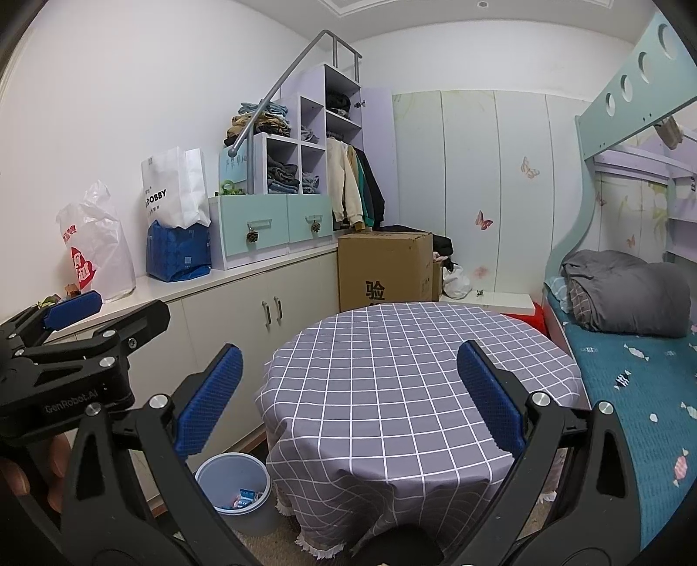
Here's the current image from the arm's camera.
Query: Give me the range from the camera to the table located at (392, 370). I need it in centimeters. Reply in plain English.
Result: 43.7 cm, roughly.
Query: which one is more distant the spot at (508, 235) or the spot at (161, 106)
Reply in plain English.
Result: The farther one is the spot at (508, 235).
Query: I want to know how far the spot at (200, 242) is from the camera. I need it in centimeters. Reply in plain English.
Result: It's 93.2 cm away.
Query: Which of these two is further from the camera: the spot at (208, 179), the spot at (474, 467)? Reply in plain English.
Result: The spot at (208, 179) is further.
